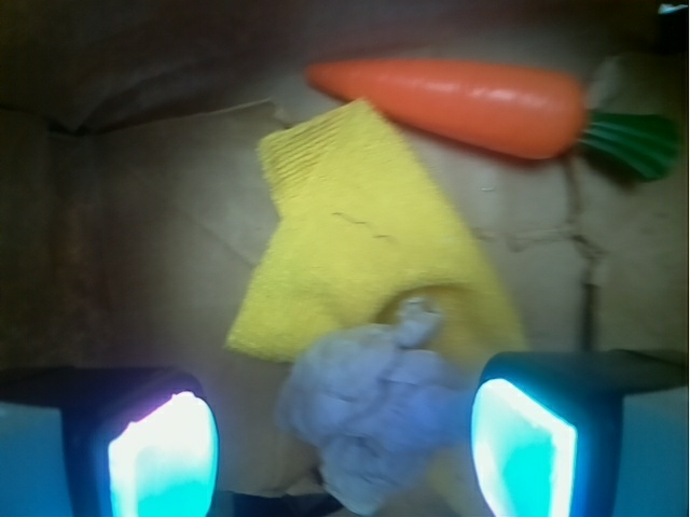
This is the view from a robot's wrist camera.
Point to the crumpled off-white paper wad.
(373, 415)
I'm trying to figure out if the point at (557, 121) or the point at (433, 46) is closer to the camera. Which?
the point at (557, 121)
Can you see an orange toy carrot?
yes
